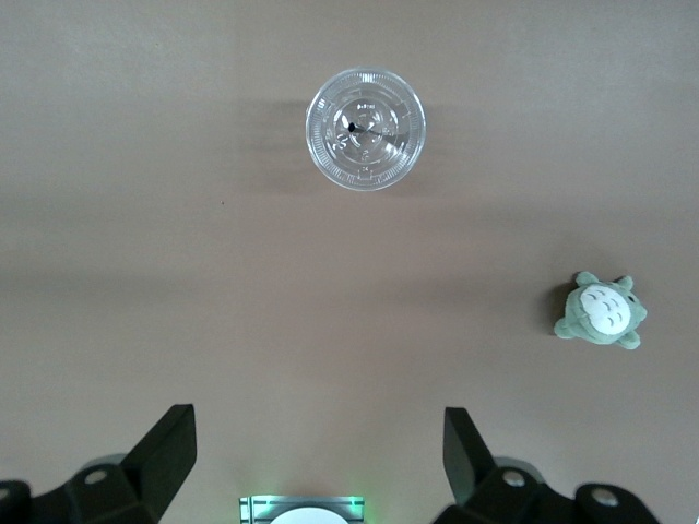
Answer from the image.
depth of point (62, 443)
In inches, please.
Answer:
Approx. 24 inches
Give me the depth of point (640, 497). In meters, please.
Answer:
Approx. 0.70 meters
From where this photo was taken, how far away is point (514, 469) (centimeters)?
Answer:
Approx. 11 centimeters
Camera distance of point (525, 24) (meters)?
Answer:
Approx. 0.45 meters
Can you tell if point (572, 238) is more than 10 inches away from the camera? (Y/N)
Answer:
Y
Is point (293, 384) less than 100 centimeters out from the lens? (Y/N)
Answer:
Y
